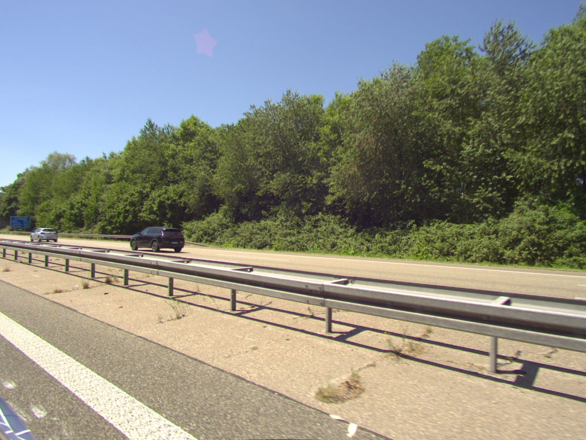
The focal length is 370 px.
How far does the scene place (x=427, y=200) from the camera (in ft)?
95.0

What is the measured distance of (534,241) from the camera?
22.1 metres

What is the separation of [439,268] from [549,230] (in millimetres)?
9821

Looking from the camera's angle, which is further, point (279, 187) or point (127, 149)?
point (127, 149)

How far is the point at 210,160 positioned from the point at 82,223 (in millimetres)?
33996

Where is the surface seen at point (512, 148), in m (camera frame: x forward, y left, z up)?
(25.87, -15.25, 4.86)

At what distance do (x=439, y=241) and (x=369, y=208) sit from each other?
916 centimetres

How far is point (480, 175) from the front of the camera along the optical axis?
26.5m

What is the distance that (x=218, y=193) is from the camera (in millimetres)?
49210

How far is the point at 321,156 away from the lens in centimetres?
3717

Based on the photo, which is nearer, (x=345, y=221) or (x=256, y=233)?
(x=345, y=221)

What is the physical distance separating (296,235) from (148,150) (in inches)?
1388

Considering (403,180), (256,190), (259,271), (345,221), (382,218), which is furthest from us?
(256,190)

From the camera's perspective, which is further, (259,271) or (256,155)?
(256,155)

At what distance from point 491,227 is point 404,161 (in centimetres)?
872

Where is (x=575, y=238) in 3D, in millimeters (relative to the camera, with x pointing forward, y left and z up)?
(21355, -16107, -1033)

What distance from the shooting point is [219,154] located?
50991 mm

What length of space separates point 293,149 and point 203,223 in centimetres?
1430

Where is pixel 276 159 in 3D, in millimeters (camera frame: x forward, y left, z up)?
(39573, 1843, 6361)

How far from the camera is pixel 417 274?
13.6 meters

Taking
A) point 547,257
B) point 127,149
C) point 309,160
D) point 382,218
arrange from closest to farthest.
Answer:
point 547,257 → point 382,218 → point 309,160 → point 127,149

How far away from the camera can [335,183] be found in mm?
34966

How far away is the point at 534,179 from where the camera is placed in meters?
23.5
